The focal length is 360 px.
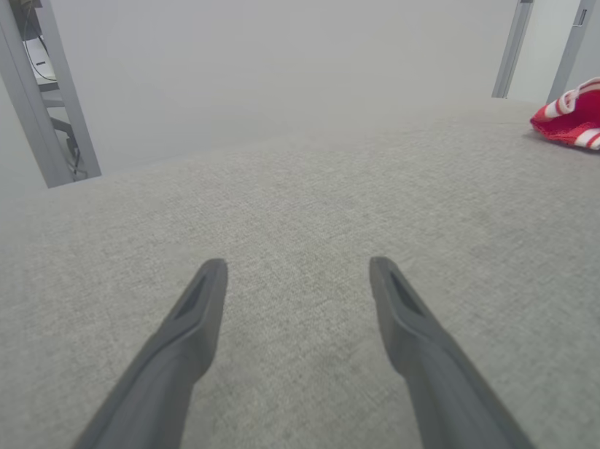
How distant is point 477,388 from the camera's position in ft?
0.191

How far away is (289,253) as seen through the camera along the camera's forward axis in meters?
0.162

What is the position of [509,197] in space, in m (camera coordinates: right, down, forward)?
(0.122, -0.016, 0.208)

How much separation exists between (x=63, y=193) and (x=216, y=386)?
190 millimetres

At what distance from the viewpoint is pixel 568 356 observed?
0.116 m

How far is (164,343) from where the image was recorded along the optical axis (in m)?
0.074

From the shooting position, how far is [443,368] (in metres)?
0.062

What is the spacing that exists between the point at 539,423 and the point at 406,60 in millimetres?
784

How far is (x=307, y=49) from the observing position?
61.7 cm

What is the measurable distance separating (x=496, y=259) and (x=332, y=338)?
0.282 feet

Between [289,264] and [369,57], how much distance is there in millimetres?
658

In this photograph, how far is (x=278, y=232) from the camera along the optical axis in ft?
0.579

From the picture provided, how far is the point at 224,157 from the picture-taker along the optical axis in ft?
0.920

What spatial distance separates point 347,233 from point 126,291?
9.9 centimetres

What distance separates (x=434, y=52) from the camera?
0.784 m

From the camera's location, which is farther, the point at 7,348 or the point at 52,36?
the point at 52,36

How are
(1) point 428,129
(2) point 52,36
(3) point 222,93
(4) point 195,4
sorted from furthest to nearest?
1. (3) point 222,93
2. (4) point 195,4
3. (2) point 52,36
4. (1) point 428,129

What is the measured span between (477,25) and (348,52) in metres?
0.381

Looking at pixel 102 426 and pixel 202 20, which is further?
pixel 202 20

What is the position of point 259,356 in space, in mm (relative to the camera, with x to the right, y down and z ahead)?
(-13, 43, 117)

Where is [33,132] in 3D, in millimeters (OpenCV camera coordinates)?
(-342, -118, 457)

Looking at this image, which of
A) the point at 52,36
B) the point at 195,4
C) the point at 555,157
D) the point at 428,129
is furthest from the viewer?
the point at 195,4

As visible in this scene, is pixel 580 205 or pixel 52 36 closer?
pixel 580 205
